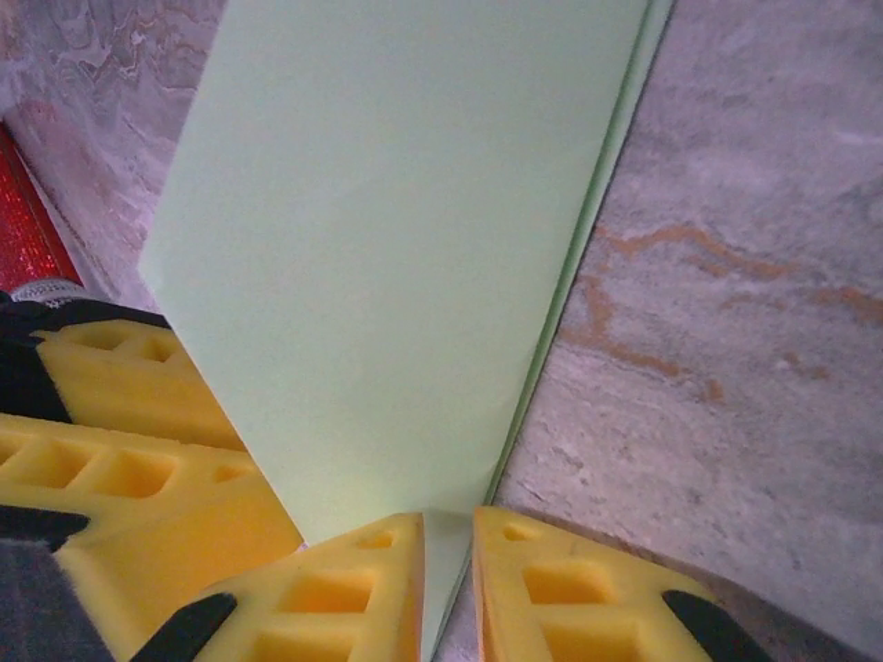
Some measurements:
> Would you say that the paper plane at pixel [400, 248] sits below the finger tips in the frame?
No.
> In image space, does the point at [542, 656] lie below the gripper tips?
Yes.
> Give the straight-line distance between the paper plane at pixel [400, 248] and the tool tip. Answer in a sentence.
The paper plane at pixel [400, 248] is 50 mm away.
